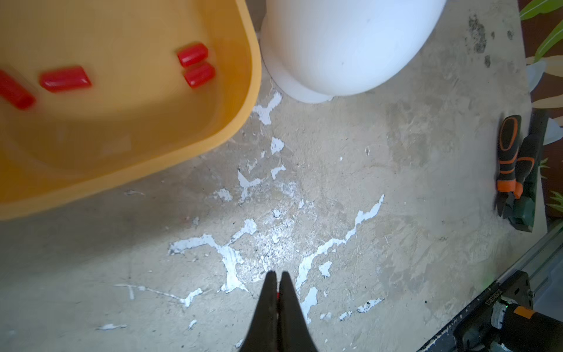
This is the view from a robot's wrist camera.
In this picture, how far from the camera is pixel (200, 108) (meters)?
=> 0.158
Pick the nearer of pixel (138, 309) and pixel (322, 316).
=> pixel (138, 309)
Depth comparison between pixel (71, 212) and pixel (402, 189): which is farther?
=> pixel (402, 189)
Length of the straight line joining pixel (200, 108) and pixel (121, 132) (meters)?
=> 0.056
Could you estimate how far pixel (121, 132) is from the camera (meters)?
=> 0.140
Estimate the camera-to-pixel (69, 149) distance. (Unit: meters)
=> 0.129
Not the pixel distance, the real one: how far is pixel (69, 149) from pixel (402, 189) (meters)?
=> 0.317
